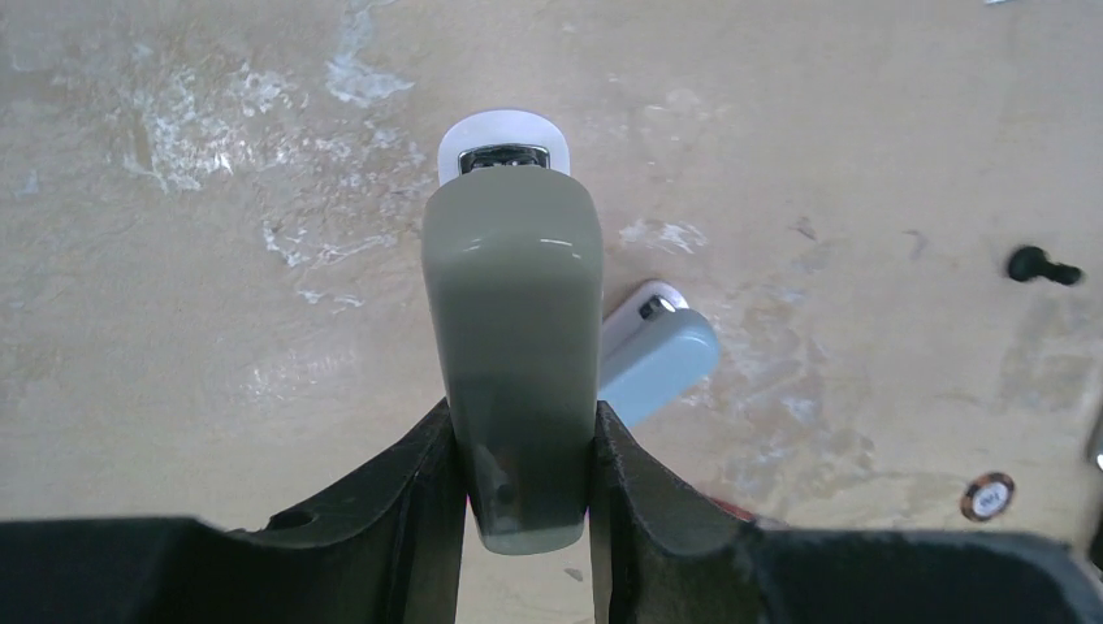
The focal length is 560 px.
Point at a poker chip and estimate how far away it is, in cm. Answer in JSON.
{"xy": [990, 493], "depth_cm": 37.9}
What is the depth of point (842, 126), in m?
0.271
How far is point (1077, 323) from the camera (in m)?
0.344
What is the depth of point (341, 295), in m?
0.254
